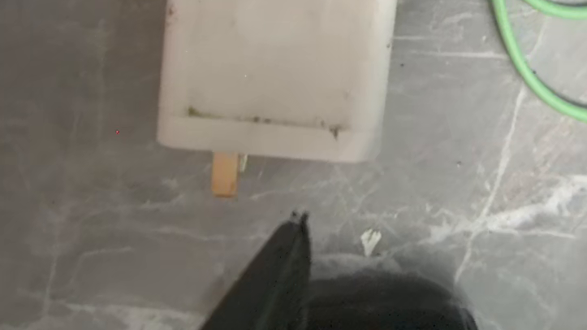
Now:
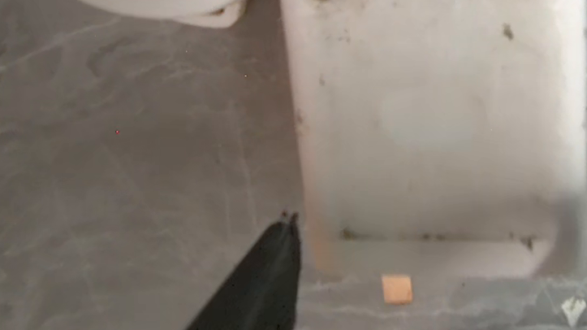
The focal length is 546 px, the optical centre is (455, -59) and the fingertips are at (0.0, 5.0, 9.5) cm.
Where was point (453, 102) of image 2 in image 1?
[295, 11]
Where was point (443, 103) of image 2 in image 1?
[287, 11]
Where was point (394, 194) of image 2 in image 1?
[237, 81]
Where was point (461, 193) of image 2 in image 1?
[289, 86]
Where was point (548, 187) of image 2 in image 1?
[355, 88]
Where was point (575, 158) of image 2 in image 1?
[378, 69]
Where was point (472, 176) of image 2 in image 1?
[299, 73]
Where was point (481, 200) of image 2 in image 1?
[304, 93]
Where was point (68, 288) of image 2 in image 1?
out of view
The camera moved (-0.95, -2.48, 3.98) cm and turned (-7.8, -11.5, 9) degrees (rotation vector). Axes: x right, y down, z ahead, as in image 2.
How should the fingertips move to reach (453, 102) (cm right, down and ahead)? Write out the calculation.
Match in image 1: (295, 11)
Lens distortion: small
Corrected for the turn = (295, 11) rotated by (7.8, 11.5, -9) degrees = (416, -50)
Disparity in y = -50 − 102 = -152 px
Pixels from centre = -50 − (-59) = 9 px
Depth = (focal length × move down − pixels from centre × move ahead) ÷ disparity = (546 × (-2.48) − 9 × 3.98) ÷ (-152) = (-1354.08 − 35.82) ÷ (-152) = -1389.9 ÷ (-152) = 9.1 cm
Right of the camera ≈ 0.0 cm
Down from the camera ≈ 2.5 cm
Offset = (right, down, depth) − fingertips = (0.0, 2.5, 9.1) − (0.0, 5.0, 9.5) = (0.0, -2.5, -0.4) cm
If I closed now, would that point be between the fingertips? no
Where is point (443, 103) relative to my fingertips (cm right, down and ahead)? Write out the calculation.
Match in image 1: (287, 11)
Lens distortion: small
Corrected for the turn = (287, 11) rotated by (7.8, 11.5, -9) degrees = (409, -49)
Disparity in y = -49 − 103 = -152 px
Pixels from centre = -49 − (-59) = 10 px
Depth = (focal length × move down − pixels from centre × move ahead) ÷ disparity = (546 × (-2.48) − 10 × 3.98) ÷ (-152) = (-1354.08 − 39.8) ÷ (-152) = -1393.88 ÷ (-152) = 9.2 cm
Right of the camera ≈ -0.2 cm
Down from the camera ≈ 2.5 cm
Offset = (right, down, depth) − fingertips = (-0.2, 2.5, 9.2) − (0.0, 5.0, 9.5) = (-0.2, -2.5, -0.3) cm
If I closed now, would that point be between the fingertips? no
